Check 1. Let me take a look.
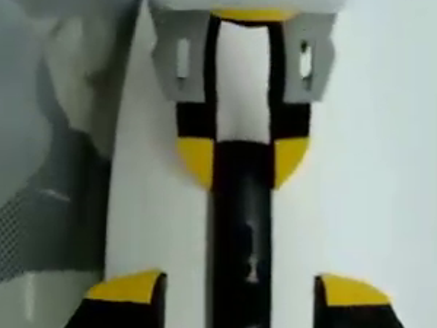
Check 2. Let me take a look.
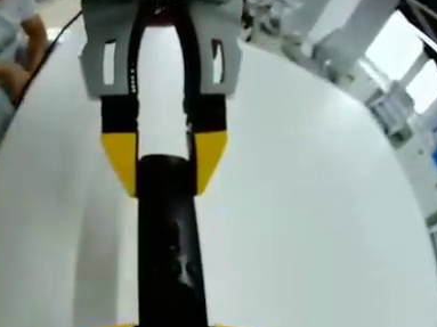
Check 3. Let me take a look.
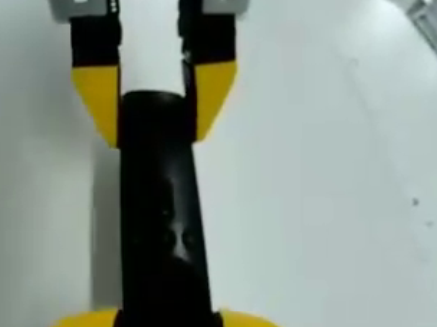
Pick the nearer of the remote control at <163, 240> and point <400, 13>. the remote control at <163, 240>
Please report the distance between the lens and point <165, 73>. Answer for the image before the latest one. 0.431m
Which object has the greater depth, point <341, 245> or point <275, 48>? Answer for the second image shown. point <275, 48>
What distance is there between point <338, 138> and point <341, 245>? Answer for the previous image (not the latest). 0.317m
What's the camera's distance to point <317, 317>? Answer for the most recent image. 0.191m
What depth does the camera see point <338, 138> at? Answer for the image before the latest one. 0.582m
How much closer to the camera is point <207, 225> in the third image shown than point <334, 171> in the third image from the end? 0.033m
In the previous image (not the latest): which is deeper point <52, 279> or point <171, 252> point <52, 279>
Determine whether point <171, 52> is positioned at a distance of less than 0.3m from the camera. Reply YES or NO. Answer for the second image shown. NO
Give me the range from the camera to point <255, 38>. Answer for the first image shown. 0.249m
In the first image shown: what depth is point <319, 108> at 0.235m
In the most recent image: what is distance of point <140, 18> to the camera 0.262m
